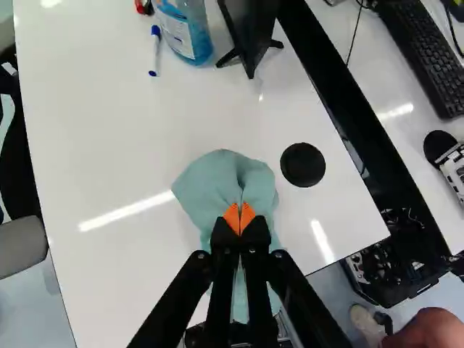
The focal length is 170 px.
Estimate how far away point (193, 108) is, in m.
0.358
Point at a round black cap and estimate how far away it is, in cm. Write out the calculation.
Position in the image: (304, 164)
Endpoints: (286, 148), (319, 181)
Size in pixels = √((319 - 286)² + (181 - 148)²) = 47 px
Real size ≈ 8.9 cm
Depth = focal length · real size / size in pixels = 170 · 8.9 / 47 = 32.2 cm
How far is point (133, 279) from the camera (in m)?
0.304
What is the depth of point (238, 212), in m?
0.168
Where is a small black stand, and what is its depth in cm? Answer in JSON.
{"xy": [250, 30], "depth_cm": 24.4}
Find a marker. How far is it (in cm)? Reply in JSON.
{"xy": [154, 51], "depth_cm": 36.4}
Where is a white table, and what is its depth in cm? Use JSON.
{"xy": [102, 145], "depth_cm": 34.2}
